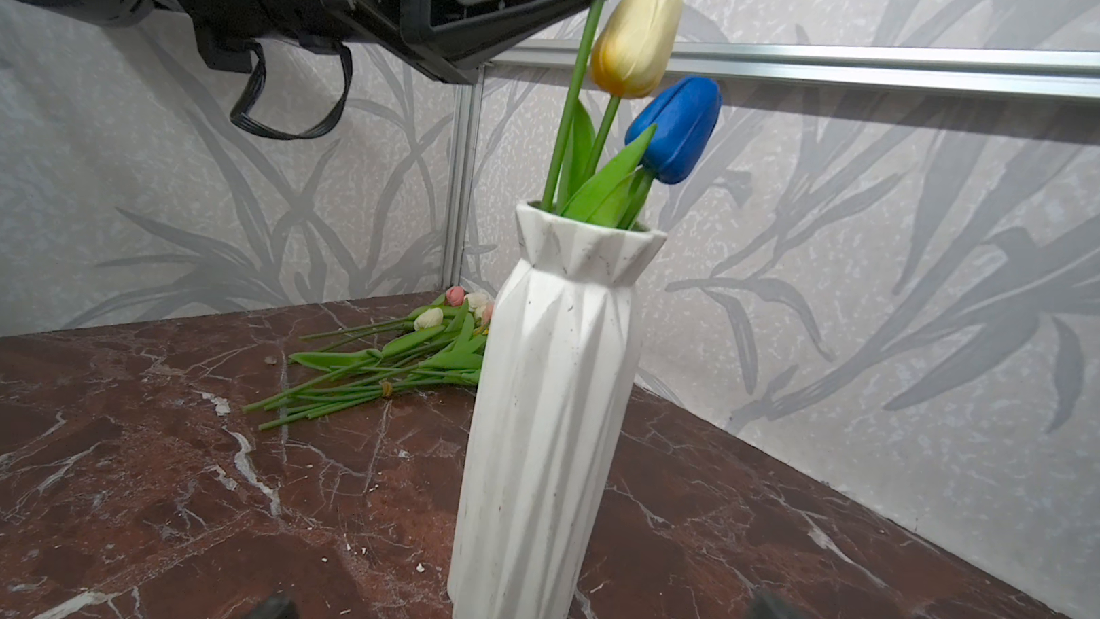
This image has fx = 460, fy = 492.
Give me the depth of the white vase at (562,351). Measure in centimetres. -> 20.5 centimetres
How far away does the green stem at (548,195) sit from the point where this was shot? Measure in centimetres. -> 20.9 centimetres
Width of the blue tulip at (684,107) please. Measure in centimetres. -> 3.0 centimetres
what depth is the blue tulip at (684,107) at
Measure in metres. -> 0.195 metres
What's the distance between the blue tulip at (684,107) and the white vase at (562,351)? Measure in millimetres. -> 110 millimetres
